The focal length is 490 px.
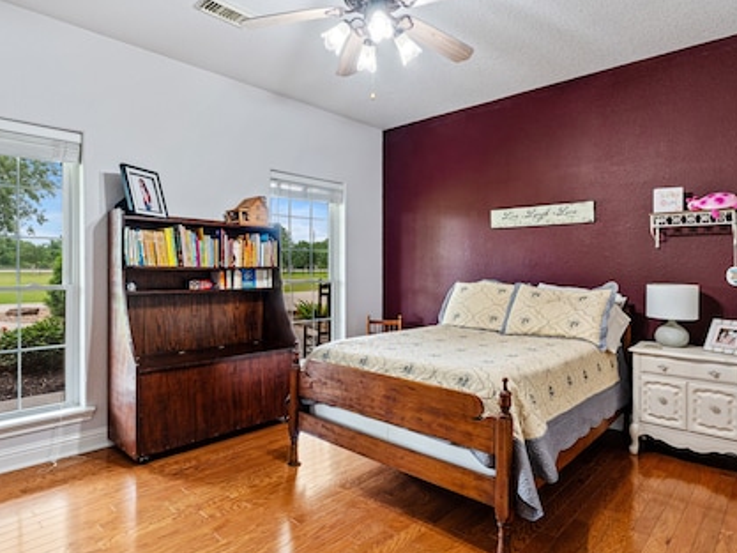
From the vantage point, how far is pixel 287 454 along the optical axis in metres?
3.16

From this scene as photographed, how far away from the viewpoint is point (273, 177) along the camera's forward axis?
4.28 metres

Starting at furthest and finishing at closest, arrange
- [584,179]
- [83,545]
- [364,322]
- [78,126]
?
1. [364,322]
2. [584,179]
3. [78,126]
4. [83,545]

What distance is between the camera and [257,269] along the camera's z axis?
3.90 meters

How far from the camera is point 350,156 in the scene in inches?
194

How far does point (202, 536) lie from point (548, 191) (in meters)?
3.45

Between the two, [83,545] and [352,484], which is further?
[352,484]

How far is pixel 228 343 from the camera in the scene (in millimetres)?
3871

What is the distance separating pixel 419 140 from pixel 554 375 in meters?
3.15

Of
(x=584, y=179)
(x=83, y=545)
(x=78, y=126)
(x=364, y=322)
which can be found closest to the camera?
(x=83, y=545)

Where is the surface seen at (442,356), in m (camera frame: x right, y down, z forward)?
(0.42, 0.44, 2.71)

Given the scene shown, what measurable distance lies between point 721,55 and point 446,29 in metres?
1.85

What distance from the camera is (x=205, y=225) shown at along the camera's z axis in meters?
3.62

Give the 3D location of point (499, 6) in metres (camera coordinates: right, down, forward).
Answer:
(0.75, -1.54, 2.78)

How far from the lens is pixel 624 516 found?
237 centimetres

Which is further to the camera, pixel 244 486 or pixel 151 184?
pixel 151 184

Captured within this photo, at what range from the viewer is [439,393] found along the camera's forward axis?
7.44ft

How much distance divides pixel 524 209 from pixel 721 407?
206 cm

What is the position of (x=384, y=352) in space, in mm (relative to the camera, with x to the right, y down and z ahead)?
(96, 432, 2780)

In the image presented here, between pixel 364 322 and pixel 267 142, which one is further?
pixel 364 322

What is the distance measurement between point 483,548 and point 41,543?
1943mm

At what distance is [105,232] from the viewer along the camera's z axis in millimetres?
3348

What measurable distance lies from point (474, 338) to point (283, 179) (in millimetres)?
2216
